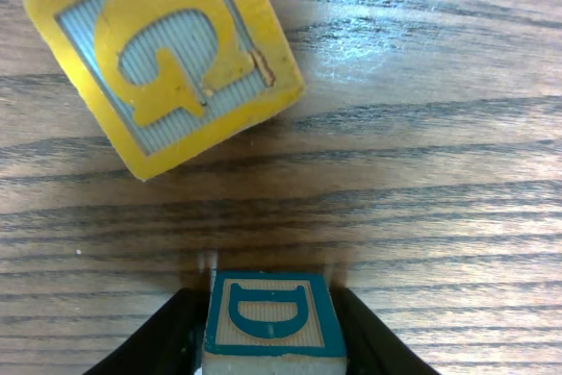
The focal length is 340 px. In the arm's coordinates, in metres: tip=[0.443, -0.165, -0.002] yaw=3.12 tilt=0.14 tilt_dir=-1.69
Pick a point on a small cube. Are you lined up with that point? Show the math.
Small cube: pixel (275, 319)
Spot straight below the gripper: (253, 302)
Gap right in the image ≈ 0.005 m
Gap up in the image ≈ 0.010 m (measured in the arm's xy plane; from this camera angle, the point appears below the landing spot)
Image right, in the arm's axes = (cos(yaw), sin(yaw)) = (cos(3.12), sin(3.12)) = (-1.000, 0.022)
Image up, in the arm's axes = (-sin(yaw), cos(yaw)) = (-0.022, -1.000)
Move = gap right * image right + gap up * image up = 0.005 * (-1.000, 0.022) + 0.010 * (-0.022, -1.000) = (-0.005, -0.010) m
New position = tip + move = (0.443, -0.165) + (-0.005, -0.010) = (0.438, -0.175) m
Distance to move = sqrt((-0.005)^2 + (-0.010)^2) = 0.011 m
Lined up (within 0.02 m)? 0.011 < 0.02, so yes
